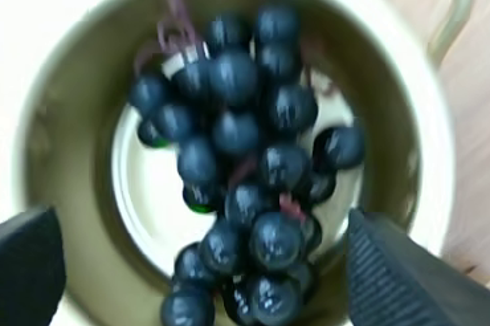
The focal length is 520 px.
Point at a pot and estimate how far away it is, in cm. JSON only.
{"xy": [82, 163], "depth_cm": 22.3}
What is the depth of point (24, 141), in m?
0.19
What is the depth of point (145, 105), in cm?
20.9
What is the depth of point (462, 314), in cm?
6.8
